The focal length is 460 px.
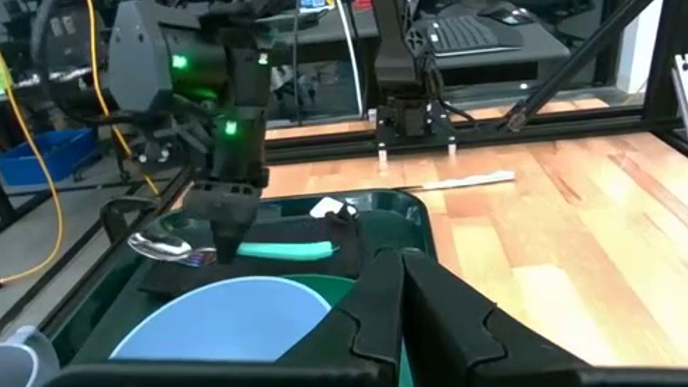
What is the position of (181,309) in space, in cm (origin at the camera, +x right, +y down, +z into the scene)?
(-11.5, 8.2, 32.3)

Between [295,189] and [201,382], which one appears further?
[295,189]

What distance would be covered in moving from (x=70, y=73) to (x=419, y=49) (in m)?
1.943

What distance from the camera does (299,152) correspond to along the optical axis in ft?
2.446

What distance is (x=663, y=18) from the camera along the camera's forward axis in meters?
0.613

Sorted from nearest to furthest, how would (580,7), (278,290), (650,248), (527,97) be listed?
(278,290) → (650,248) → (527,97) → (580,7)

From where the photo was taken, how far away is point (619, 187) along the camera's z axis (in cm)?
54.8

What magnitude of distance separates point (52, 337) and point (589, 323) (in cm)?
45.5

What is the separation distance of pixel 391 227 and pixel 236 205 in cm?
22.1

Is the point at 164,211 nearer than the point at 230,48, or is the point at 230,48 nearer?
the point at 230,48

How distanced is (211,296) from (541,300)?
27.9 cm

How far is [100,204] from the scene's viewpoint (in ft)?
8.685

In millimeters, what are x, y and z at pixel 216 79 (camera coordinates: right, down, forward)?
(-98, -88, 352)

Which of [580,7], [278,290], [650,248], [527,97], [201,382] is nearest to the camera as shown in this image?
[201,382]

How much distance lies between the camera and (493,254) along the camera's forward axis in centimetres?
46.4

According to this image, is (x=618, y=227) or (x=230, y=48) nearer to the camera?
(x=230, y=48)

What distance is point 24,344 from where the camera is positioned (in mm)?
291

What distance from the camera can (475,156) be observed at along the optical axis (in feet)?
2.207

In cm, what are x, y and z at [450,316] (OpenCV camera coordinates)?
(1.7, 1.9, 7.1)

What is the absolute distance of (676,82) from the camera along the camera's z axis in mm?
617

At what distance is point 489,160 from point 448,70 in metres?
0.366

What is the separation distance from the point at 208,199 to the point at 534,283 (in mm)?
300

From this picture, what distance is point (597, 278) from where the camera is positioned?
0.415 meters
